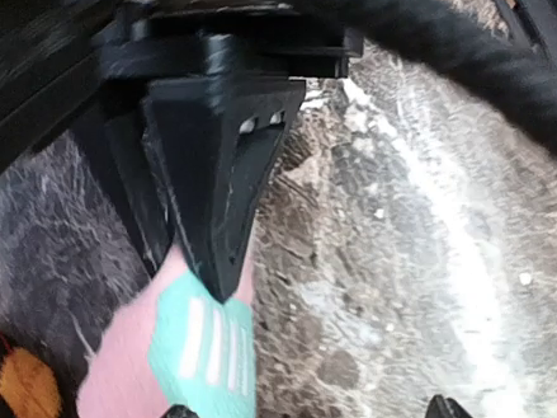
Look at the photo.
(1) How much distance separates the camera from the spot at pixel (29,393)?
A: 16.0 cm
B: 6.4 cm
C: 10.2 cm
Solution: A
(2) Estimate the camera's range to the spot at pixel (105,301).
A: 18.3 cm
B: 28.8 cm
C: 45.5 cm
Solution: A
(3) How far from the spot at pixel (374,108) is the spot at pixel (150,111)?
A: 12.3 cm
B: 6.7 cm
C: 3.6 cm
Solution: A
